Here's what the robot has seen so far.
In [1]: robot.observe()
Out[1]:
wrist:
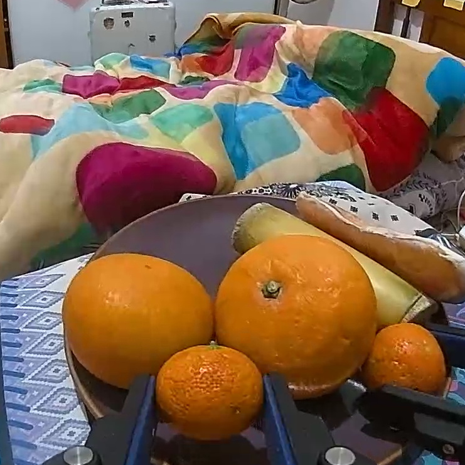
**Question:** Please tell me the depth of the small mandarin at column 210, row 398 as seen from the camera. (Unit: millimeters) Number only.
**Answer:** 104

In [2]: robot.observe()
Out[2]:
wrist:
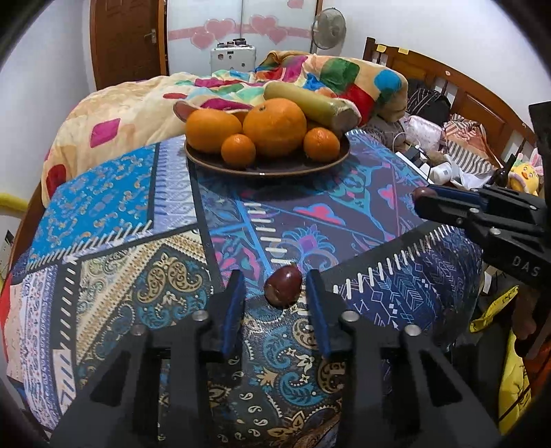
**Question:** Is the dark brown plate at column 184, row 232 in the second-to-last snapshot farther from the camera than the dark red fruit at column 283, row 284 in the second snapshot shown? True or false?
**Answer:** true

